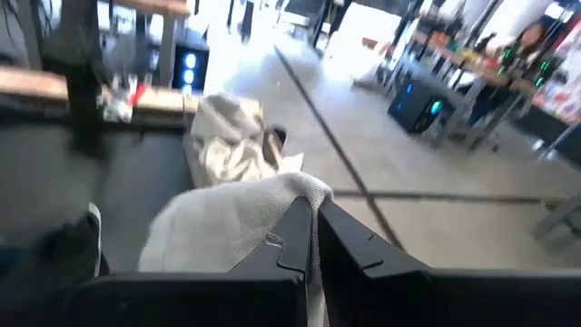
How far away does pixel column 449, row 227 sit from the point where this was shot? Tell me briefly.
Pixel column 449, row 227 sits 2.08 metres from the camera.
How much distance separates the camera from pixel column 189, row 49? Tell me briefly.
Pixel column 189, row 49 sits 1.96 metres from the camera.
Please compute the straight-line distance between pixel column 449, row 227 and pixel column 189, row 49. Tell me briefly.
Going straight from pixel column 449, row 227 to pixel column 189, row 49 covers 2.19 metres.
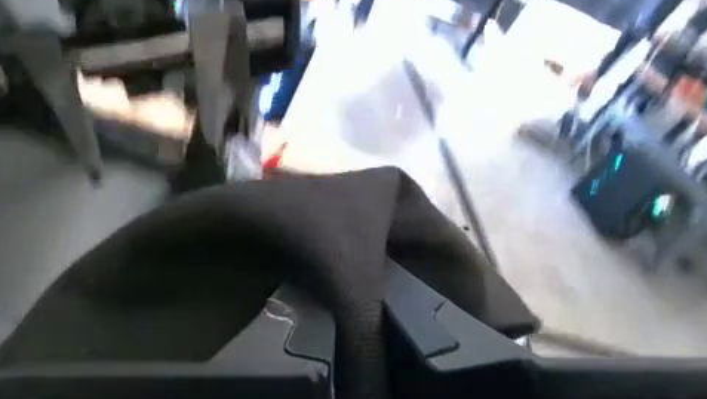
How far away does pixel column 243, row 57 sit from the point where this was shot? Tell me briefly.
Pixel column 243, row 57 sits 0.26 metres from the camera.
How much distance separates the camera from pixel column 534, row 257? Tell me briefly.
Pixel column 534, row 257 sits 2.63 metres from the camera.
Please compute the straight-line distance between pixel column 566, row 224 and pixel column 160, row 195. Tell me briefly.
Going straight from pixel column 566, row 224 to pixel column 160, row 195 covers 2.96 metres.
